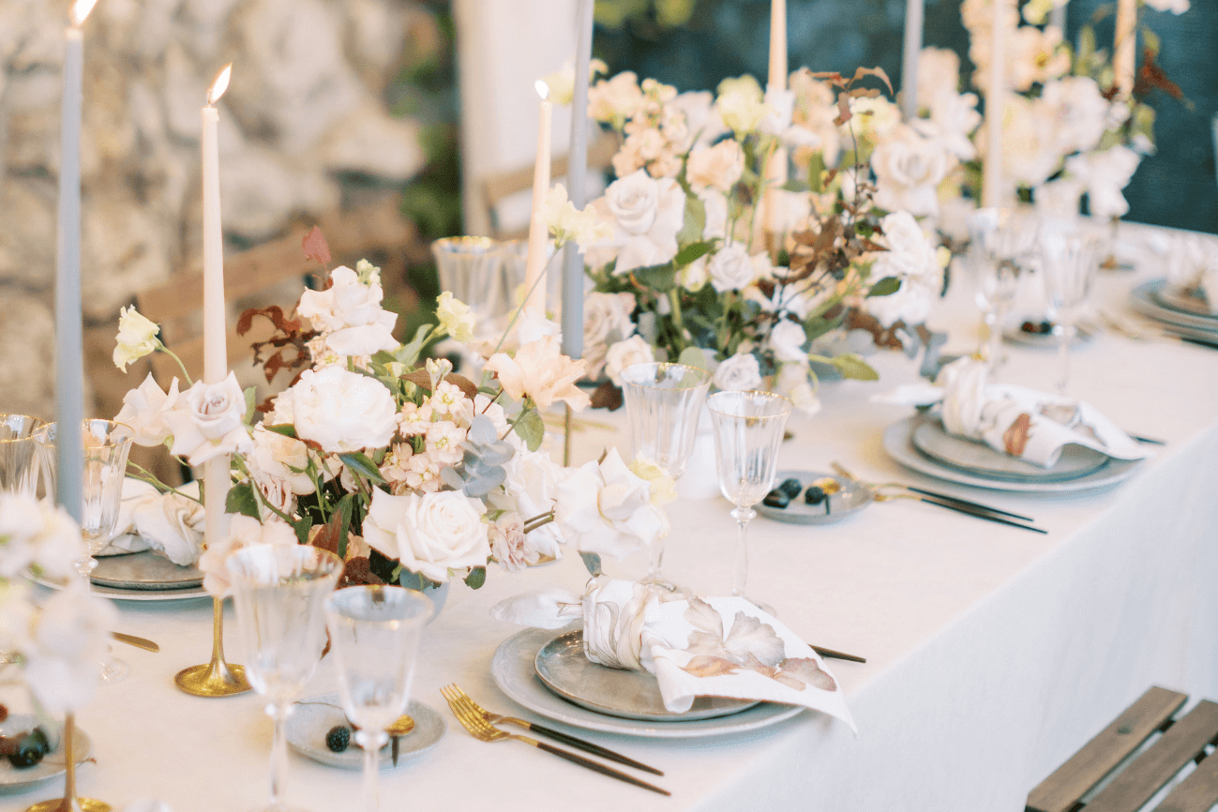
Prompt: Report the depth value at point (338,488). (in feet) Just the number.
Response: 5.7

Prompt: For this image, determine the depth of the stemmed water goblet located at (96,497). (in feet) Just the number.
Response: 5.4

Prompt: How far is point (802,518) from where the picture was taken in feet? Just the number.
Response: 6.9

Prompt: How far does the camera sit from the ceramic plate located at (587,719) in feet? Just the number.
Response: 5.3

Prompt: Calculate the distance from point (802,518) to the fluted glass goblet located at (664,424). (in feet) Just the number.
Response: 1.1

Prompt: Which object, the taper candle located at (69,273) or the fluted glass goblet located at (664,424), has more distance to the camera?
Response: fluted glass goblet

